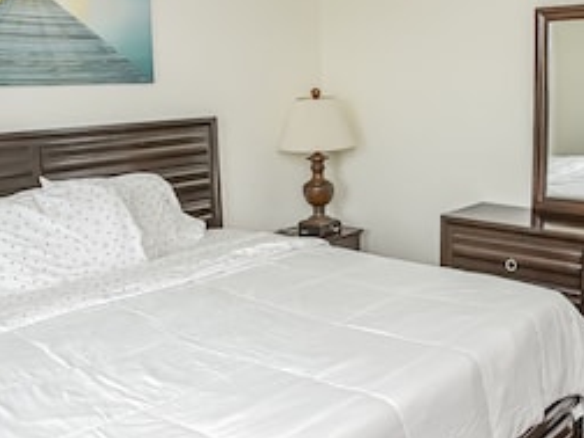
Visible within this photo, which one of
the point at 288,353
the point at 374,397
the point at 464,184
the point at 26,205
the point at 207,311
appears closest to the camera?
the point at 374,397

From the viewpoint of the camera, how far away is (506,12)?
3500mm

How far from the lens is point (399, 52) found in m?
4.02

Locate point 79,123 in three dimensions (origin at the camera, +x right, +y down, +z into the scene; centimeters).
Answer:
(-101, -47, 343)

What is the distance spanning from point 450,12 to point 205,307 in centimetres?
228

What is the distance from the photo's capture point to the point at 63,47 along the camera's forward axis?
332 centimetres

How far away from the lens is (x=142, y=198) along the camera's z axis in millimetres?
3349

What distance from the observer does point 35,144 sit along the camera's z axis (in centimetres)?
321

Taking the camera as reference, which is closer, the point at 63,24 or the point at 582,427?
the point at 582,427

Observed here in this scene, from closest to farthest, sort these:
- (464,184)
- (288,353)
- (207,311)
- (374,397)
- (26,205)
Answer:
(374,397) < (288,353) < (207,311) < (26,205) < (464,184)

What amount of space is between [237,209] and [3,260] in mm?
1610

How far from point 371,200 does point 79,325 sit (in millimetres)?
2417

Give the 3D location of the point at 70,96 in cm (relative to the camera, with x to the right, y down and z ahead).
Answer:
(-104, -59, 339)

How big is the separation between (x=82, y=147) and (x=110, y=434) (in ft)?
6.52

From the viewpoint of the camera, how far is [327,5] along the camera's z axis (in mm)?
4376

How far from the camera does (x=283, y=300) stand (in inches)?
100.0

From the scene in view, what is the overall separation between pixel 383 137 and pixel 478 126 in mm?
683

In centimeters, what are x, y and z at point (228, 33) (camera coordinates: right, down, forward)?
(-35, -107, 396)

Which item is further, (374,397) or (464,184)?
(464,184)

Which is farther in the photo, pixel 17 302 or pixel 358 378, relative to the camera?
pixel 17 302

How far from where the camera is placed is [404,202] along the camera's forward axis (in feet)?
13.8

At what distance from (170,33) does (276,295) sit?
5.89ft

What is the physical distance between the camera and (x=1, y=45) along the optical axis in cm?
313
